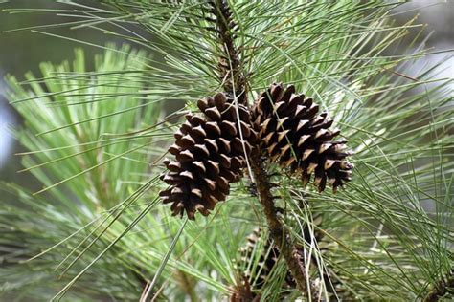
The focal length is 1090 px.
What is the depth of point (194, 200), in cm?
85.8
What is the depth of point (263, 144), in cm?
90.6
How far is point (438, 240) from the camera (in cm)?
93.1
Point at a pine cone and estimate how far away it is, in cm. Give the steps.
Position in the image: (208, 156)
Edge pixels: (177, 214), (233, 103)
Apparent span = √((233 − 177)² + (214 − 103)²) = 124 px
Physical span ≈ 10.0 cm
Distance from the camera = focal length × physical span / apparent span = 1090 × 10.0 / 124 = 87.9 cm
